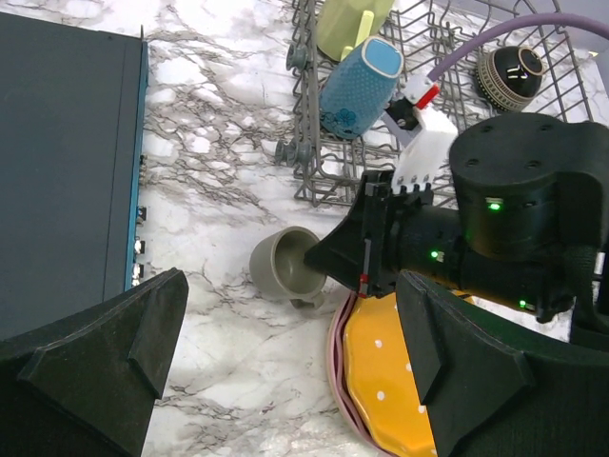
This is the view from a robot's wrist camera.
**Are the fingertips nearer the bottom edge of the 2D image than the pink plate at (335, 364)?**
no

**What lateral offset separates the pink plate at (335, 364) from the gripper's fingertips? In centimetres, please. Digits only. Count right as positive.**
3.3

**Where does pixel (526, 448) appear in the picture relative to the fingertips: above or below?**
below

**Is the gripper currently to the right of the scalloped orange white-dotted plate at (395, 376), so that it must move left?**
no

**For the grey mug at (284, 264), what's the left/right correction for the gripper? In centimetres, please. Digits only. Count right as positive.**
-1.6

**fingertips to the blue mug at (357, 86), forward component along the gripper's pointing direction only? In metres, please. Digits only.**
0.306

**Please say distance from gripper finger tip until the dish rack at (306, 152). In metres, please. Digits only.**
0.231

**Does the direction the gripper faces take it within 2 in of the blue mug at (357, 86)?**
no

